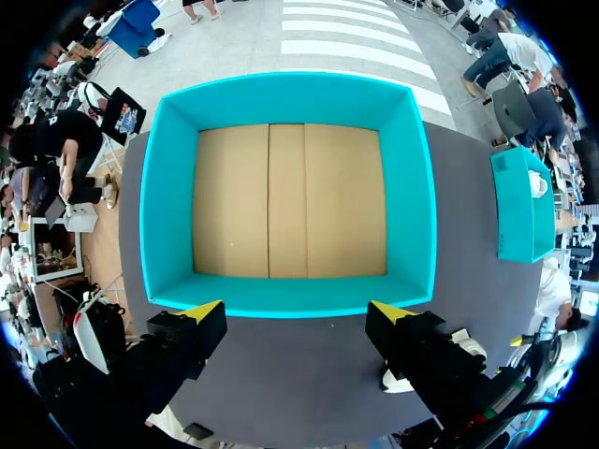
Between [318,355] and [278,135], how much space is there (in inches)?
17.10

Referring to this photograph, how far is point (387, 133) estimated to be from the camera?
300 millimetres

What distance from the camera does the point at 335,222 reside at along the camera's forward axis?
13.14 inches

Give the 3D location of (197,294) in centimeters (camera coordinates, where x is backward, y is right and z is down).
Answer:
(-23.3, -13.4, 8.8)

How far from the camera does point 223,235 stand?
332 mm

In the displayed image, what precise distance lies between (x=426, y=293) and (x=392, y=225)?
140 mm

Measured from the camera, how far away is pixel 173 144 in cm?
25.2

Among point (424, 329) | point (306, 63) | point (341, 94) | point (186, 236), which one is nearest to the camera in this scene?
point (424, 329)

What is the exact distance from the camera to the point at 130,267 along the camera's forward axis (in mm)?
336

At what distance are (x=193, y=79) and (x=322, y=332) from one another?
5.893ft

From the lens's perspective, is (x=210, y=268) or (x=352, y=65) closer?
(x=210, y=268)

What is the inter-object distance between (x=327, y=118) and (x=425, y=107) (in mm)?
1314

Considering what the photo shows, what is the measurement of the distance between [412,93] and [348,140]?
0.156 m

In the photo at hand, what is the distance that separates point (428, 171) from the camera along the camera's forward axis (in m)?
0.200

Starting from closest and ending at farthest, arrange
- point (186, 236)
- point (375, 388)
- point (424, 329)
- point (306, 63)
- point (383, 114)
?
point (424, 329) < point (383, 114) < point (186, 236) < point (375, 388) < point (306, 63)

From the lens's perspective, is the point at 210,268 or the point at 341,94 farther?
the point at 210,268

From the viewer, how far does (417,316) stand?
0.241 ft

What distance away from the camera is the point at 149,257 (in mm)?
205

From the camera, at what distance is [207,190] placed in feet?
1.087

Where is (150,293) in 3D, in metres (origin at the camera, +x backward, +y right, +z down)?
(-0.196, -0.192, 0.083)

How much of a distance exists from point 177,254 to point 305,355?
306 millimetres

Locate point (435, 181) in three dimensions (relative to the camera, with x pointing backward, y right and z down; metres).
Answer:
(-0.341, 0.297, -0.104)
